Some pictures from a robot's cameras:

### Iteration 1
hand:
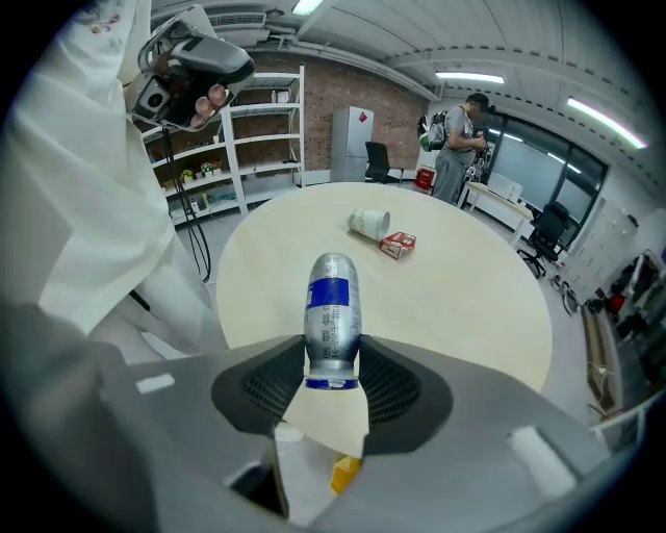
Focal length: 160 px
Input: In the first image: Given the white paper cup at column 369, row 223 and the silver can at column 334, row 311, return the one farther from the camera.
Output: The white paper cup

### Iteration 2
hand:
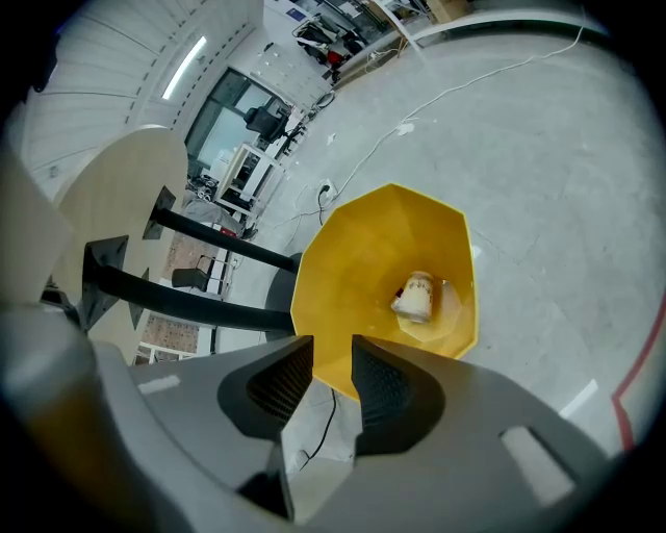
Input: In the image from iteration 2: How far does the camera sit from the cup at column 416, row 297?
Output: About 10.7 inches
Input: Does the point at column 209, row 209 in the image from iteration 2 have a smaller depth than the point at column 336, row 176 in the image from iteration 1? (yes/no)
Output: Yes
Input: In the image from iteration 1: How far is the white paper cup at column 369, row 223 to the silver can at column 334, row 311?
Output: About 11.0 inches
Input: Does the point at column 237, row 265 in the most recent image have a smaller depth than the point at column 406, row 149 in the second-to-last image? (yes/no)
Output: Yes
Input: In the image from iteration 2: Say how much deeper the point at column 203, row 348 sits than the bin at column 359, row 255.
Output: About 76.9 inches
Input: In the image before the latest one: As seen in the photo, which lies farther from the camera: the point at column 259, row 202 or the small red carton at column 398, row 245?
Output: The point at column 259, row 202
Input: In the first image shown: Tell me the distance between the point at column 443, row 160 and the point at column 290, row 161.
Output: About 80.1 inches
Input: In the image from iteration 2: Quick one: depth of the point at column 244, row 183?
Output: About 154.7 inches
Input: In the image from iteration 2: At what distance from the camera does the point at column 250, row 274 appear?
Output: About 62.5 inches
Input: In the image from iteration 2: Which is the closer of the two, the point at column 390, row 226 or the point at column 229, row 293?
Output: The point at column 390, row 226
